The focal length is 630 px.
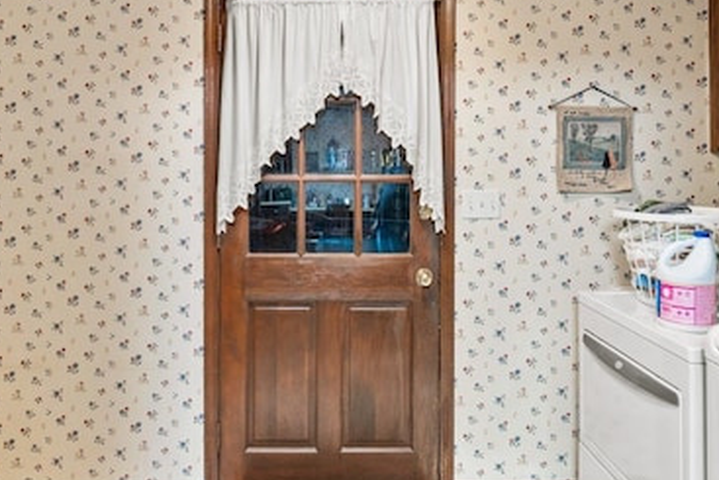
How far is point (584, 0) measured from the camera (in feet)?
7.85

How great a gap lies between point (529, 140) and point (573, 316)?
730mm

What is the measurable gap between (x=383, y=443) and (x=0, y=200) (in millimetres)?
1796

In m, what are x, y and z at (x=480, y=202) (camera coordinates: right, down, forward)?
(0.49, -0.15, 2.50)

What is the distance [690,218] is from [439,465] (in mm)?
1371

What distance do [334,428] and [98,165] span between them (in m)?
1.40

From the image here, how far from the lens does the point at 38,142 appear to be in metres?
2.52

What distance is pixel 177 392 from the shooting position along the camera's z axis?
261 centimetres

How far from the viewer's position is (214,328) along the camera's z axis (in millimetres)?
2589

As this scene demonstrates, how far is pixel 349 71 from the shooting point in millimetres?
2452

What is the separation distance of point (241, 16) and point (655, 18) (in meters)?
1.66

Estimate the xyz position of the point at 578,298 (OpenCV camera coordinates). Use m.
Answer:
(0.84, 0.22, 2.39)

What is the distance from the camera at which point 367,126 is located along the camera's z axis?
8.31ft

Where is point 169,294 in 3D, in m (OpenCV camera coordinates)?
(-0.74, 0.21, 2.57)

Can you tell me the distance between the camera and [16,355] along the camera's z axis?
2628mm

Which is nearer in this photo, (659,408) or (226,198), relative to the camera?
(659,408)

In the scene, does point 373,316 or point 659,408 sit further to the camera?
point 373,316

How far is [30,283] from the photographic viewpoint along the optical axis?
259cm

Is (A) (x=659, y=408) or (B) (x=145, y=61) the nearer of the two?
(A) (x=659, y=408)

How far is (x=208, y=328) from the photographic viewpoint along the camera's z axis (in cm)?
259

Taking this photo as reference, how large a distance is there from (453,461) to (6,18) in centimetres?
248
